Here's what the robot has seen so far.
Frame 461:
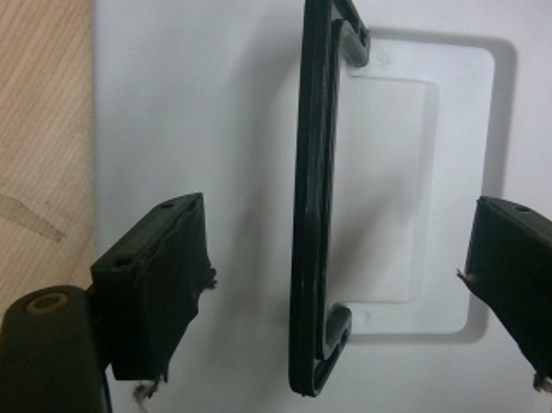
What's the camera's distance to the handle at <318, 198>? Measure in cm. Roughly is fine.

9

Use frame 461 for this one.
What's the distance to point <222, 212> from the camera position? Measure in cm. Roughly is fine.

14

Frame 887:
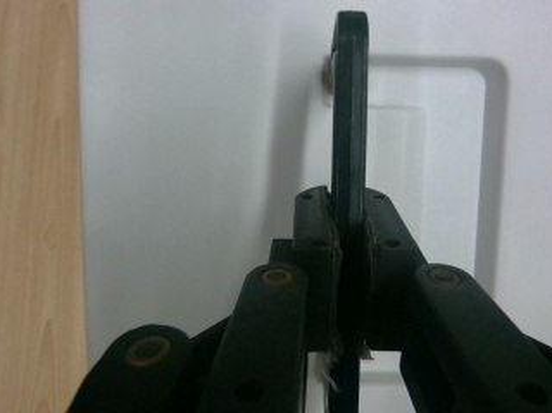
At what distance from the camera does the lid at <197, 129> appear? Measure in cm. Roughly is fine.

33

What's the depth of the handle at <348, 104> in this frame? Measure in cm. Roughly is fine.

9

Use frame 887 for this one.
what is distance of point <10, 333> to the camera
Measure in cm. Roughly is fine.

35

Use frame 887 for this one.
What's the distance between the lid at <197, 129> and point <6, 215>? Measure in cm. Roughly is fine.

18

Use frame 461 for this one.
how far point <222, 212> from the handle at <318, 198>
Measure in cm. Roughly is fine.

6

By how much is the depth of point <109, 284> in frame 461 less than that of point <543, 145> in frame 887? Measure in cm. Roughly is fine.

22

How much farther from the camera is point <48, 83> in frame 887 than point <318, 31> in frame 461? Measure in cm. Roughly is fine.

25

